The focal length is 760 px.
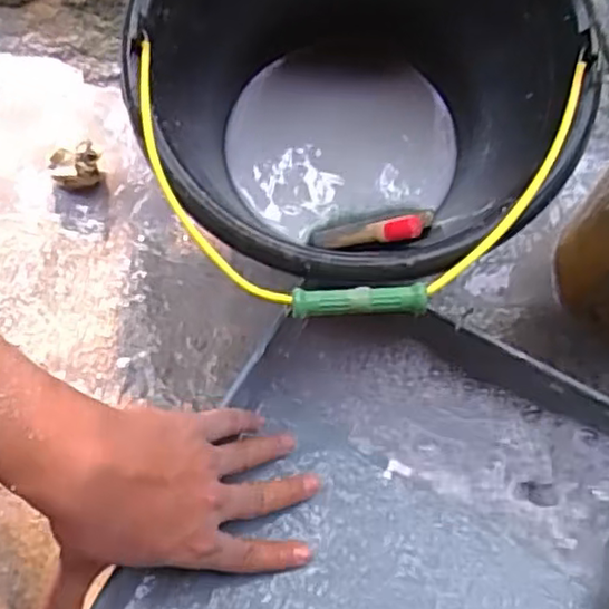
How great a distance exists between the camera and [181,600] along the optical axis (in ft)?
1.64

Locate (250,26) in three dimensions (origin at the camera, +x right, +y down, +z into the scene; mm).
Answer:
(-42, -214, 570)

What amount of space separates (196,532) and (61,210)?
33.9cm

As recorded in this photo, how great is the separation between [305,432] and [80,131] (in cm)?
34.4

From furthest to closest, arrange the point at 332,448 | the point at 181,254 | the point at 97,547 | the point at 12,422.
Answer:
the point at 181,254, the point at 332,448, the point at 97,547, the point at 12,422

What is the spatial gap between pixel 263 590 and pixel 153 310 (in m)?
0.23

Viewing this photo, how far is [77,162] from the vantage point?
63.5 cm

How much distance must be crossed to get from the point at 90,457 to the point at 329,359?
0.796ft

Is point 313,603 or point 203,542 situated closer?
point 203,542

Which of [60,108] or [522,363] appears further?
[60,108]

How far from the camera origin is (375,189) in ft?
2.18

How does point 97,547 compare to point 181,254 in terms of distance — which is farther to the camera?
point 181,254

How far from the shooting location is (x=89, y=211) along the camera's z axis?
654 millimetres

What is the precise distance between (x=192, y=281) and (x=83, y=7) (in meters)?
0.29

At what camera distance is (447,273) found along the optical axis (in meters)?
0.45

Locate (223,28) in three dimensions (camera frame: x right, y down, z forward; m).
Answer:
(-0.061, -0.205, 0.551)

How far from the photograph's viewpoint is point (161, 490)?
16.24 inches

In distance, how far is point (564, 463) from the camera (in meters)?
0.56

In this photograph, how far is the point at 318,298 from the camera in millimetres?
446

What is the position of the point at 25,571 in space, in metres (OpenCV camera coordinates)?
(-0.193, 0.183, 0.525)

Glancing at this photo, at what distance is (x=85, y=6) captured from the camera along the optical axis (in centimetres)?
69.7

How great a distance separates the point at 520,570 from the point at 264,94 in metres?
0.42

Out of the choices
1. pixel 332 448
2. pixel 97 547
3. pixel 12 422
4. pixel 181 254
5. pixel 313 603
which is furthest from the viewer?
pixel 181 254
